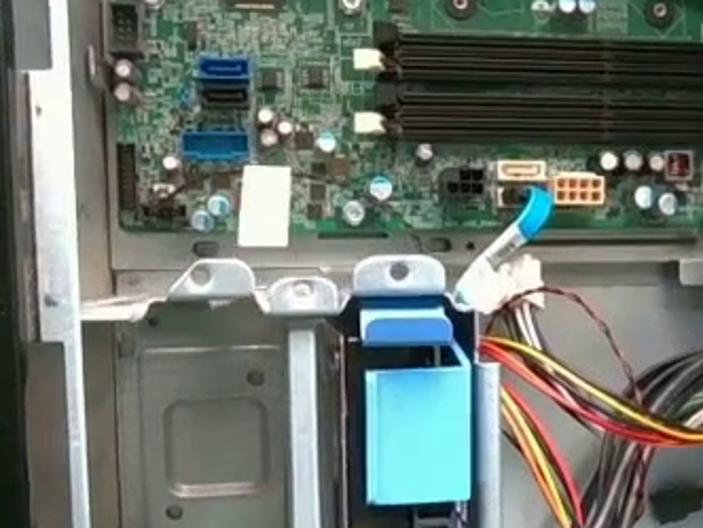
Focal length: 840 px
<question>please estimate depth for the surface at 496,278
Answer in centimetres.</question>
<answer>roughly 25.0 cm</answer>
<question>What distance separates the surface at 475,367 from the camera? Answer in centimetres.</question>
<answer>roughly 16.6 cm</answer>
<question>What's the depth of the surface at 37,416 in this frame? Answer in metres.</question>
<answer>roughly 0.140 m</answer>
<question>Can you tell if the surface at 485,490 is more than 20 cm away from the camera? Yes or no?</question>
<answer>no</answer>
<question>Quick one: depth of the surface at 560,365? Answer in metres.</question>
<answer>roughly 0.251 m</answer>
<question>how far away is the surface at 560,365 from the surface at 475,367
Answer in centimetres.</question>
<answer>roughly 9.3 cm</answer>
